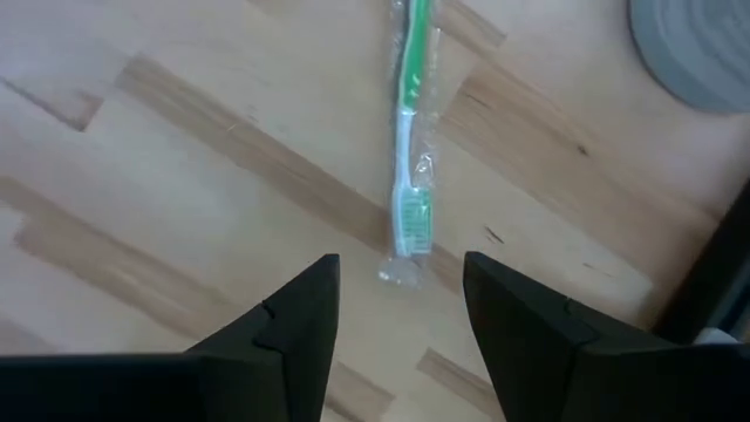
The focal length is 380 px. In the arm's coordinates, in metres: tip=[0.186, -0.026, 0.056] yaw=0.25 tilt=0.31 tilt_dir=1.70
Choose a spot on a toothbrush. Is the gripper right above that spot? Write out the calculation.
Toothbrush: at (410, 198)
Where the gripper would land: (390, 243)
Error right in the picture: about 0.009 m
Error up in the picture: about 0.020 m
Picture right, in the arm's axes = (cos(yaw), sin(yaw)) = (cos(0.25), sin(0.25)) = (0.969, 0.247)
Picture up, in the arm's axes = (-sin(yaw), cos(yaw)) = (-0.247, 0.969)
Move = error right * picture right + error up * picture up = 0.009 * (0.969, 0.247) + 0.020 * (-0.247, 0.969) = (0.004, 0.022) m
New position = tip + move = (0.186, -0.026) + (0.004, 0.022) = (0.190, -0.004) m
Distance to move = sqrt(0.004^2 + 0.022^2) = 0.022 m
Lined up (within 0.02 m)? 0.022 >= 0.02, so no
